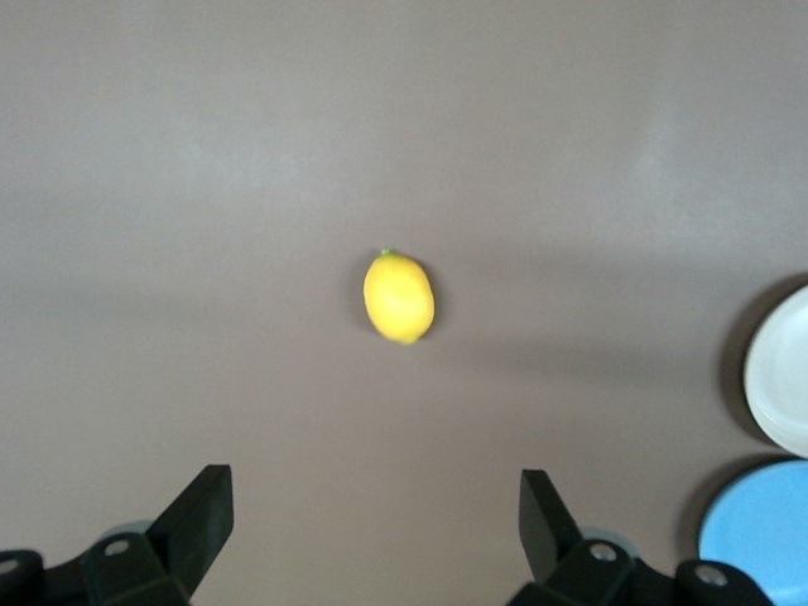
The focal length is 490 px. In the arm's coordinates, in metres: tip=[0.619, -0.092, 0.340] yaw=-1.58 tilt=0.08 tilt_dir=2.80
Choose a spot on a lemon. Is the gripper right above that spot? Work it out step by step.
Lemon: at (399, 302)
Spot straight below the gripper: (405, 322)
Offset right in the picture ≈ -0.005 m
Offset up in the picture ≈ 0.019 m
Picture right, in the arm's axes = (cos(yaw), sin(yaw)) = (cos(-1.58), sin(-1.58)) = (-0.009, -1.000)
Picture up, in the arm's axes = (-sin(yaw), cos(yaw)) = (1.000, -0.009)
Move = offset right · picture right + offset up · picture up = -0.005 · (-0.009, -1.000) + 0.019 · (1.000, -0.009) = (0.019, 0.005) m
New position = tip + move = (0.619, -0.092) + (0.019, 0.005) = (0.638, -0.087) m
Length of the move = √(0.019² + 0.005²) = 0.01965 m
Lined up (within 0.02 m)? 0.01965 < 0.02, so yes
